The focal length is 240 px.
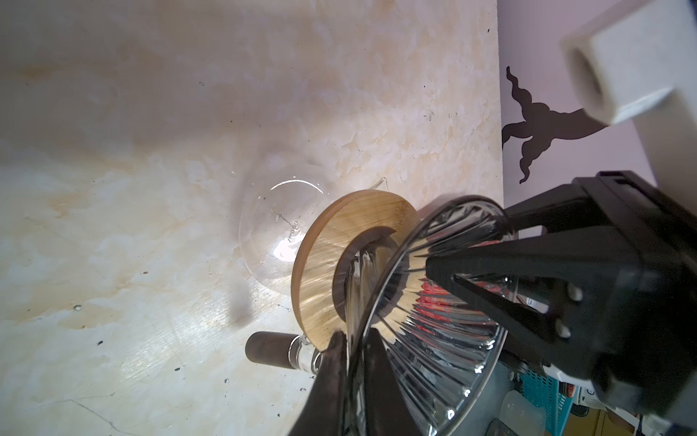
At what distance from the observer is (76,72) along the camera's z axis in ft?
0.494

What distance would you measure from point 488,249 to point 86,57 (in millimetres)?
259

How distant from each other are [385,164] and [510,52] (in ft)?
1.517

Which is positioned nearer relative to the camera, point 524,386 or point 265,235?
point 265,235

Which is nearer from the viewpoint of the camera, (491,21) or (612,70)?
(612,70)

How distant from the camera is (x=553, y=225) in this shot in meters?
0.125

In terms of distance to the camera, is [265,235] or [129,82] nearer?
[129,82]

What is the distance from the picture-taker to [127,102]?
0.166m

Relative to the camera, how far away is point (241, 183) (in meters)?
0.216

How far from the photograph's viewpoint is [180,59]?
0.596ft

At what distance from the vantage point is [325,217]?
0.138 m

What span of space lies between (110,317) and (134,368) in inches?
1.67

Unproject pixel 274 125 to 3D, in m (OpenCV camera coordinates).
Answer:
(-0.073, -0.072, 0.229)

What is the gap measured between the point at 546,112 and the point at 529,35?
153 millimetres

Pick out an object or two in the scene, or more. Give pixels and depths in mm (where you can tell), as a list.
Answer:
- dripper [434, 359]: 143 mm
- clear carafe [271, 233]

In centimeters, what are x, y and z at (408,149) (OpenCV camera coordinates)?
(8.1, -7.8, 35.0)

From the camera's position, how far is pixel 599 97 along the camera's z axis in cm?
8.2

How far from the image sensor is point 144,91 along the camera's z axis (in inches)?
6.72
